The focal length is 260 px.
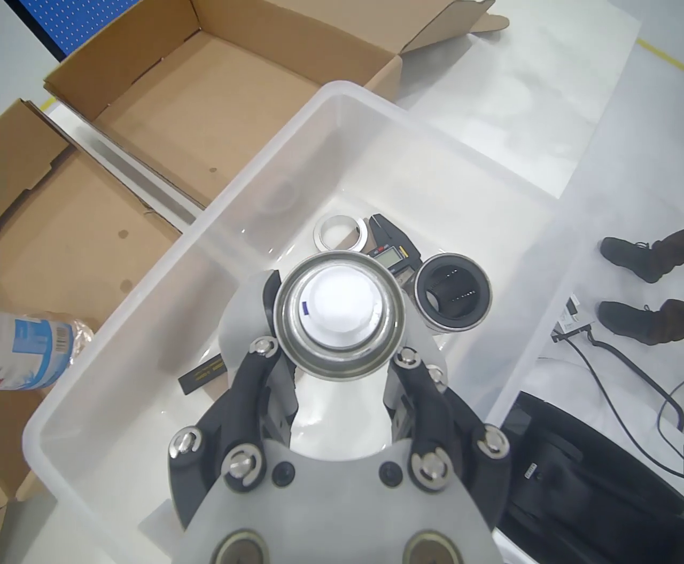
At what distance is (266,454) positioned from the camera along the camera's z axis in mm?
63

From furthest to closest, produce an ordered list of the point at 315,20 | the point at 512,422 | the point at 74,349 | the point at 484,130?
the point at 512,422 → the point at 484,130 → the point at 315,20 → the point at 74,349

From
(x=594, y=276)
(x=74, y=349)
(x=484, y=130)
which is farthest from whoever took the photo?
(x=594, y=276)

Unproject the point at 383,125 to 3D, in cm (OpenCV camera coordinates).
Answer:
(3.3, -11.7, 17.5)

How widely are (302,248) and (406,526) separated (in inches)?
8.67

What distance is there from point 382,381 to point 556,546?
691mm

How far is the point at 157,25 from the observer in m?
0.291

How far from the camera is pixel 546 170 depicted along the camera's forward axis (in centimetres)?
26.2

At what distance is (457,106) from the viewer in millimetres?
285

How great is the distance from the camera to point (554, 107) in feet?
0.932

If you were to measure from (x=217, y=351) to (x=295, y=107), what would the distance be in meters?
0.279

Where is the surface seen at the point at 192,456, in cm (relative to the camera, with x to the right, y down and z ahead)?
(-3.9, 4.5, 6.8)

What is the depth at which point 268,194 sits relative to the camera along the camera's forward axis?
172 mm

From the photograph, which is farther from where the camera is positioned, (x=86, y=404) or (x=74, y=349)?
(x=74, y=349)

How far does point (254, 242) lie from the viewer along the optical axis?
19.4 centimetres

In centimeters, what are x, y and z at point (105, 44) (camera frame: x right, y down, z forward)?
(-27.0, -29.1, 26.2)

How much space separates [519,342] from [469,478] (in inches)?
4.29

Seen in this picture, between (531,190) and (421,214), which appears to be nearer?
(531,190)

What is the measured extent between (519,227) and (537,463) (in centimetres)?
72.8

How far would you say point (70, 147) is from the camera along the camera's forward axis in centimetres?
28.5

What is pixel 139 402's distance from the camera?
0.620ft

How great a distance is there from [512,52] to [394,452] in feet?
1.586

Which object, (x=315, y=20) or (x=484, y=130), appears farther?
(x=484, y=130)
